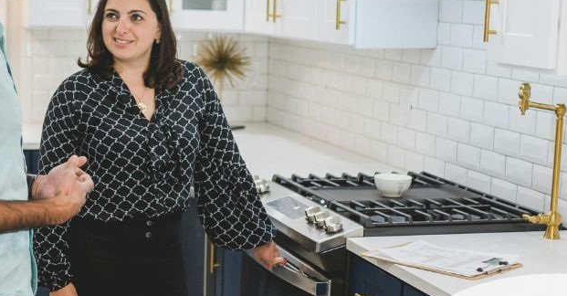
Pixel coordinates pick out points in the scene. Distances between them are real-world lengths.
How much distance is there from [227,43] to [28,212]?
3337 mm

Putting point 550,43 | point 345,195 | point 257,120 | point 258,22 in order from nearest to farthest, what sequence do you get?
point 550,43, point 345,195, point 258,22, point 257,120

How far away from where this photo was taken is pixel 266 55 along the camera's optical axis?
5.30m

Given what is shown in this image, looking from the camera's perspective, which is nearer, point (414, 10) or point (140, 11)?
point (140, 11)

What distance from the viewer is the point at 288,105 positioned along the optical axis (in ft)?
16.8

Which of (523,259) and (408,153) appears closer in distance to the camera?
(523,259)

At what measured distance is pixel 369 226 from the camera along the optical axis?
2.97m

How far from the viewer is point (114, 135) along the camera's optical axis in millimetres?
2722

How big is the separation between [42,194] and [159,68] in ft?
3.01

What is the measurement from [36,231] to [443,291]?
1.04m

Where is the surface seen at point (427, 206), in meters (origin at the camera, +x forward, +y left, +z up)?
(3.29, -0.44, -0.18)

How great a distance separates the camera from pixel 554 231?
3.02 meters

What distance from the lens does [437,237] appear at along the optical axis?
299 centimetres

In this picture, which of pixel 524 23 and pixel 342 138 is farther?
pixel 342 138

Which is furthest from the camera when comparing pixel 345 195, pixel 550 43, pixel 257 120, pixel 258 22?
pixel 257 120

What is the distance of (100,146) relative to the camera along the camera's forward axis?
2723 mm

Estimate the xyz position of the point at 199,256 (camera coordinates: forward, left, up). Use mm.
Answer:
(3920, 311, -402)

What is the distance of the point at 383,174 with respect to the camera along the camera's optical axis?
3.60 meters

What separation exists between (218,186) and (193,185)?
0.41 ft

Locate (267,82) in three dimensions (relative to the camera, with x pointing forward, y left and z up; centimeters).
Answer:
(534, 8, 33)

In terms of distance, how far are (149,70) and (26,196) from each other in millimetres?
911

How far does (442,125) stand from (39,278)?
1637mm

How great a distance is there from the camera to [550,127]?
3.20 metres
